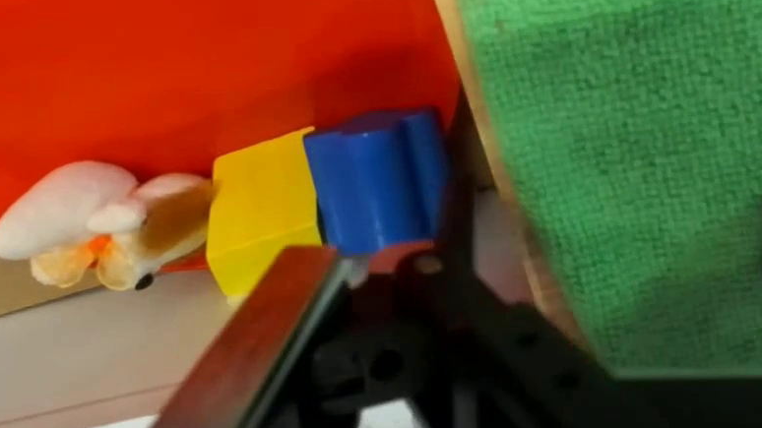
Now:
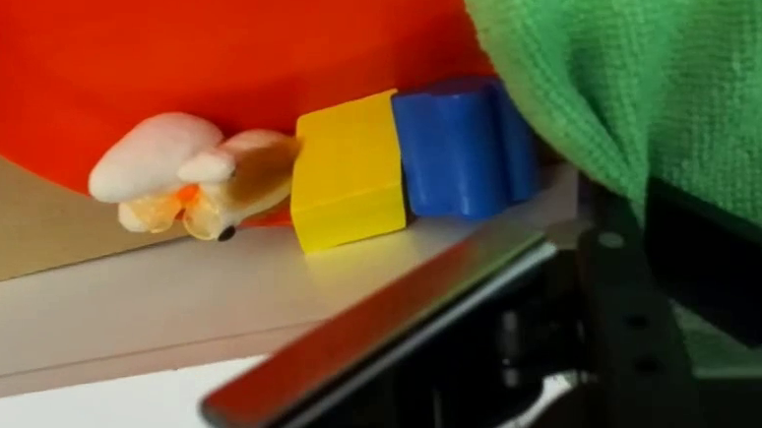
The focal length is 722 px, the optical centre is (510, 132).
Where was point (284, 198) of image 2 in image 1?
[201, 243]
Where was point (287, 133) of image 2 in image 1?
[205, 176]
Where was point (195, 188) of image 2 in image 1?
[107, 238]
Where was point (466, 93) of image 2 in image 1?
[375, 131]
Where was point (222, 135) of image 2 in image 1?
[136, 181]
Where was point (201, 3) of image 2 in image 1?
[103, 50]
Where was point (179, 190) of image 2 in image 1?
[90, 241]
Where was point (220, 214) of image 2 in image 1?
[133, 264]
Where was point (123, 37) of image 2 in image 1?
[24, 88]
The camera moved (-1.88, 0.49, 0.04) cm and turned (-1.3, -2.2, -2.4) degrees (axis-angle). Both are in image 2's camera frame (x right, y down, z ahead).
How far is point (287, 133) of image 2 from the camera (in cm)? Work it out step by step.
In image 1: (205, 176)
Lens distortion: small
With the camera's turn undone = (205, 176) rotated by (1.3, 2.2, 2.4) degrees = (236, 147)
Disparity in x = 236 - 287 = -51 px
Pixels from centre = 236 - 510 = -274 px
Depth = (focal length * move right - pixels from centre * move ahead) / disparity = (722 * (-1.88) - (-274) * 0.04) / (-51) = (-1357.36 - (-10.96)) / (-51) = -1346.4 / (-51) = 26.4 cm
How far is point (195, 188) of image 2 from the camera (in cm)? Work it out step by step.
In image 1: (107, 238)
Lens distortion: small
With the camera's turn undone = (107, 238) rotated by (1.3, 2.2, 2.4) degrees = (140, 203)
Disparity in x = 140 - 195 = -55 px
Pixels from centre = 140 - 510 = -370 px
Depth = (focal length * move right - pixels from centre * move ahead) / disparity = (722 * (-1.88) - (-370) * 0.04) / (-55) = (-1357.36 - (-14.8)) / (-55) = -1342.56 / (-55) = 24.4 cm
